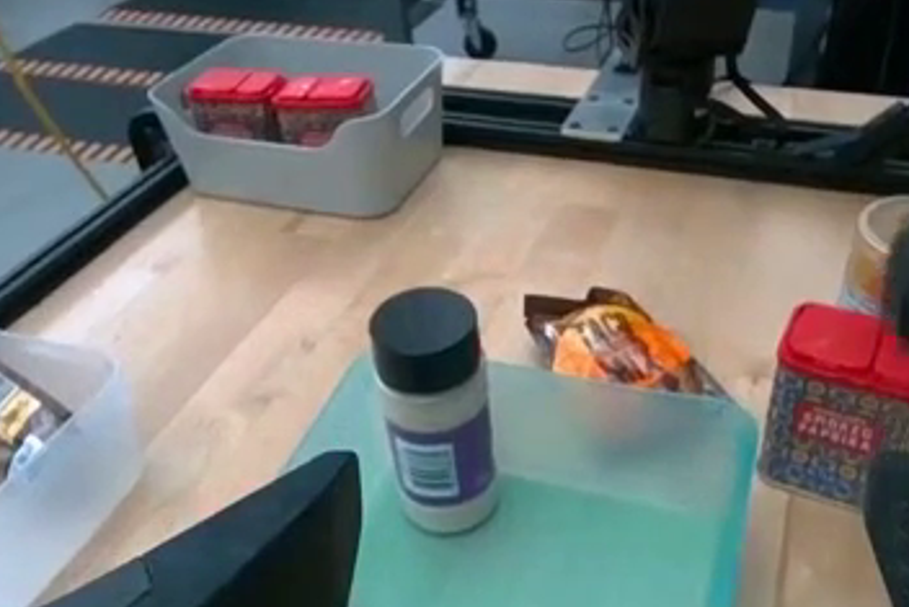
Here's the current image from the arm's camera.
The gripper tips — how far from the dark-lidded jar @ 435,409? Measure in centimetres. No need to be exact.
24

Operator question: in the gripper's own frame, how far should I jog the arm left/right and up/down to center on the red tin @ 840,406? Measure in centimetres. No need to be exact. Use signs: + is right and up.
[+12, -9]

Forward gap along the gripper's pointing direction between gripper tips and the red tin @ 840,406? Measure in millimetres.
238

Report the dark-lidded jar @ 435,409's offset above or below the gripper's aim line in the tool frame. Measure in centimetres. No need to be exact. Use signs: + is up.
-8

